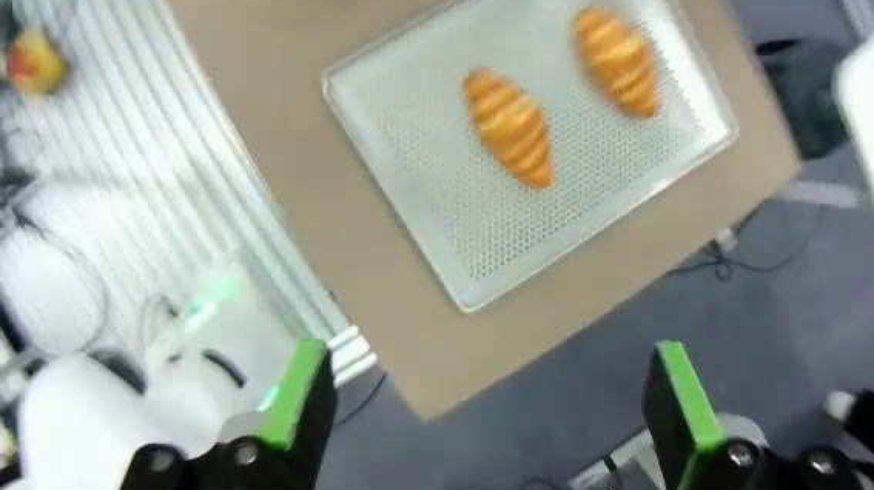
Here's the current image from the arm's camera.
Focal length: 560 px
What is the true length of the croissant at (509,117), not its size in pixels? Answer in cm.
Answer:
Around 13.0 cm long.
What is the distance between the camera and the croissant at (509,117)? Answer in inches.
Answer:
About 22.3 in from the camera.
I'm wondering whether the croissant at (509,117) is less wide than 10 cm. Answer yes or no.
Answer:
Yes.
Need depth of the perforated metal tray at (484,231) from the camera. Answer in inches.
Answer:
Close to 24.3 in.
